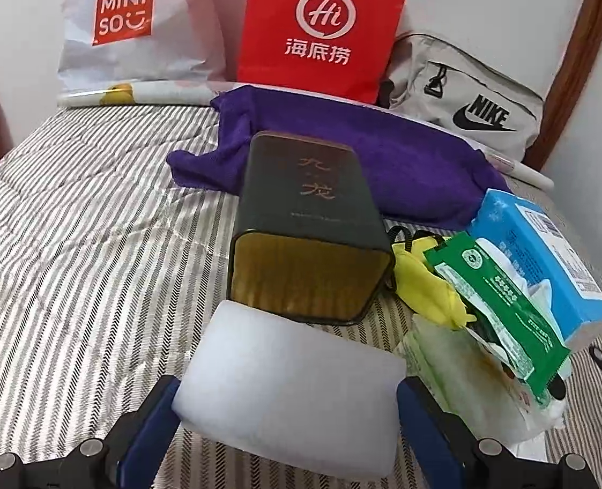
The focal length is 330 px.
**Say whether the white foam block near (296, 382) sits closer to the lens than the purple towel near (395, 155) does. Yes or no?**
Yes.

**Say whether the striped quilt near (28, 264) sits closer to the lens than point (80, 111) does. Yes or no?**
Yes.

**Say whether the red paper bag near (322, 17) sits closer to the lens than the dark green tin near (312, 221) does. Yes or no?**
No.

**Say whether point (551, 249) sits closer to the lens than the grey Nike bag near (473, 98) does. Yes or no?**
Yes.

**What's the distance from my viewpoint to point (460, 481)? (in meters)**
Roughly 0.054 meters.

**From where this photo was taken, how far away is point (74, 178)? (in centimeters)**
Roughly 25.2 centimeters.

